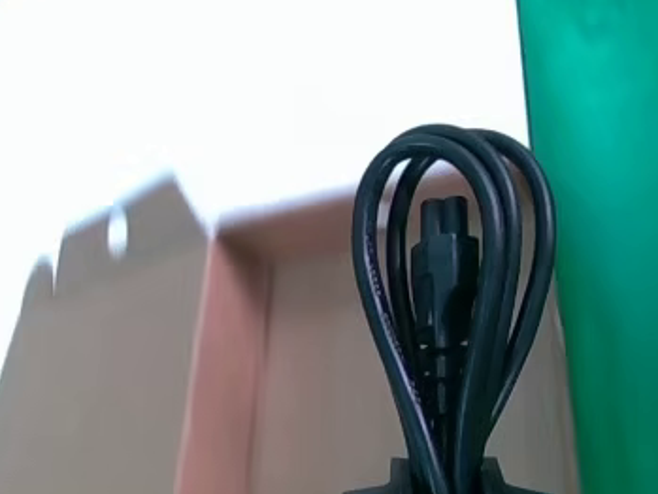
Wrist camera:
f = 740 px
<question>Depth of point [366, 434] from the viewer, in cm?</question>
<answer>35.3 cm.</answer>
<question>am i right that point [138, 225] is further from camera than point [121, 193]</question>
<answer>No.</answer>
<question>What's nearer the camera in this picture, point [455, 349] or point [293, 266]?</question>
<answer>Point [455, 349].</answer>
<question>Give me the range from the camera to point [304, 214]. Use cm.</question>
<answer>38.4 cm.</answer>
<question>how far is it point [293, 266] to point [455, 349]
Use cm.</question>
<answer>27.6 cm.</answer>
<question>Work out how far point [238, 302] is from the camera's viewpoint. Use cm.</question>
<answer>39.8 cm.</answer>
